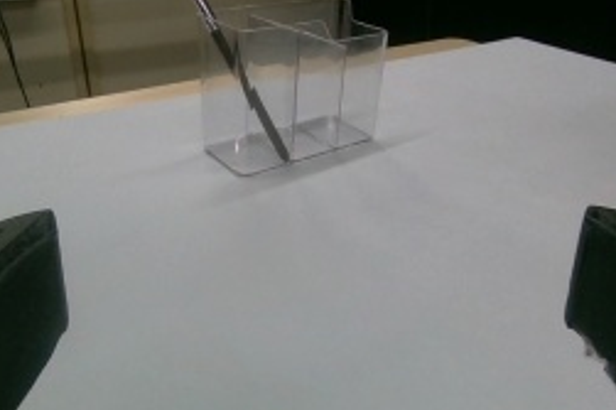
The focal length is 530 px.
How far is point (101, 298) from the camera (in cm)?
25.8
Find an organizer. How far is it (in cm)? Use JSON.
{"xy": [308, 52], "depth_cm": 34.8}
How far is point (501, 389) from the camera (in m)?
0.215
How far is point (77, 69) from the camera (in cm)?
149.2
